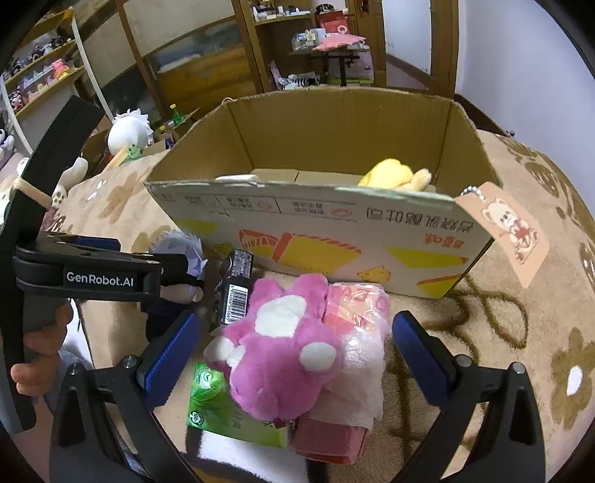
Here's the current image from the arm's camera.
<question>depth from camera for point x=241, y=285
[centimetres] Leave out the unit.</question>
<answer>16.6</answer>
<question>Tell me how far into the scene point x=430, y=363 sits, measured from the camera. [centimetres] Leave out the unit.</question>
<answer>6.8</answer>
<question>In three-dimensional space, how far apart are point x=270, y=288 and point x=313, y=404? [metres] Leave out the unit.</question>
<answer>0.094</answer>
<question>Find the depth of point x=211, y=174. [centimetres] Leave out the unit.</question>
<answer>22.6</answer>
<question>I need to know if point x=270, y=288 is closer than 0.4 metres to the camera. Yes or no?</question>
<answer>yes</answer>
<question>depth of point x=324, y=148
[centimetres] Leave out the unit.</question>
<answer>23.8</answer>
